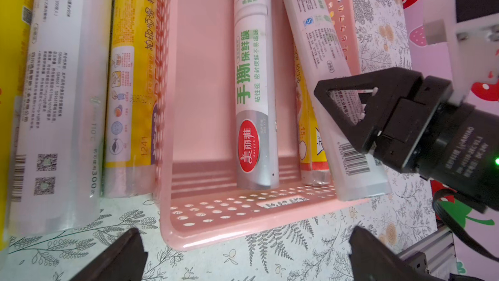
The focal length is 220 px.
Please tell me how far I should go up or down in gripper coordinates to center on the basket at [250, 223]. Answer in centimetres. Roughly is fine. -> Down: 6 cm.
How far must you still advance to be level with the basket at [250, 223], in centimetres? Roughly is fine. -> 5 cm.
